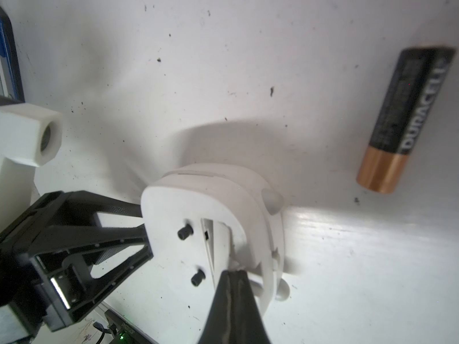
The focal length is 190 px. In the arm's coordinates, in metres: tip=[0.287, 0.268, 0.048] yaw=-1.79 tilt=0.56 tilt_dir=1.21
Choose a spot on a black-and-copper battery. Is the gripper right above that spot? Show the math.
Black-and-copper battery: at (421, 69)
Where the gripper would land: (265, 229)
Gap right in the image ≈ 0.051 m
Gap up in the image ≈ 0.088 m
Image right, in the arm's axes = (cos(yaw), sin(yaw)) = (cos(-1.79), sin(-1.79)) = (-0.217, -0.976)
Image up, in the arm's axes = (-sin(yaw), cos(yaw)) = (0.976, -0.217)
Move = gap right × image right + gap up × image up = 0.051 × (-0.217, -0.976) + 0.088 × (0.976, -0.217) = (0.075, -0.069) m
Target = tip + move = (0.287, 0.268) + (0.075, -0.069) = (0.362, 0.199) m
Distance to move = √(0.075² + (-0.069)²) = 0.102 m
Lined up (within 0.02 m)? 0.102 ≥ 0.02, so no
